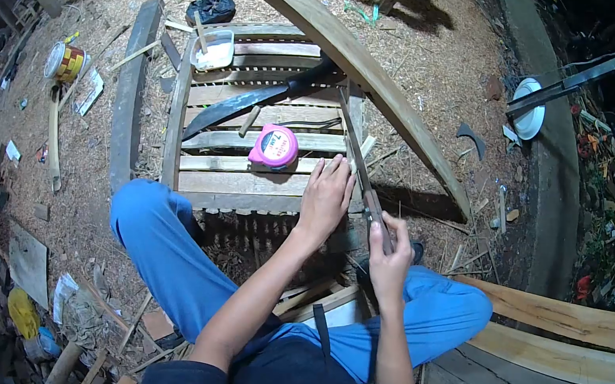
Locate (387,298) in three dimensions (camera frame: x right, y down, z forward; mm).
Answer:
(122, 165, 340)

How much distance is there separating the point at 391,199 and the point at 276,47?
65.6cm

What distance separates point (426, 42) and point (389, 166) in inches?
30.44

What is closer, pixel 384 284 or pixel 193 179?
pixel 384 284

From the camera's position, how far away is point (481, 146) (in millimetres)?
1000

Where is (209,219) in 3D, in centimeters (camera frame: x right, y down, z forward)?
(-34.0, 9.3, 79.9)

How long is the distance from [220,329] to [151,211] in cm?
19.0

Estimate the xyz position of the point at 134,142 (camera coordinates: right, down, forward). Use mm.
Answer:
(-641, -181, 731)

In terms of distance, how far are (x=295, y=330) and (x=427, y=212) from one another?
71.9 cm

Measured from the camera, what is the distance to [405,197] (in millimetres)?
899

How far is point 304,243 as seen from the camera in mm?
377

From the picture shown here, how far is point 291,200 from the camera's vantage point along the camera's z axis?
1.433 feet

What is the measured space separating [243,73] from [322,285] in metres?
0.649

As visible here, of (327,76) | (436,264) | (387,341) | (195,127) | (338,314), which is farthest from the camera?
(436,264)

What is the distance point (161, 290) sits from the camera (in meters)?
0.307

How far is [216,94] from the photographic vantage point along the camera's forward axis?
459 mm

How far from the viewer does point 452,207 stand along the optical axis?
0.941 metres

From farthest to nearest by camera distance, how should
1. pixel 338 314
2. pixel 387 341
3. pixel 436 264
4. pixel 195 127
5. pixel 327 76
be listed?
1. pixel 436 264
2. pixel 338 314
3. pixel 327 76
4. pixel 195 127
5. pixel 387 341

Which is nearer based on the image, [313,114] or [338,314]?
[313,114]

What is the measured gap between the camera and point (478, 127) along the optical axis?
3.297 feet

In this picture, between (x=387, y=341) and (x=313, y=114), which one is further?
(x=313, y=114)

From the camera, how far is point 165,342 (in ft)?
2.208

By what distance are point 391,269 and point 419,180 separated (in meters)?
0.695
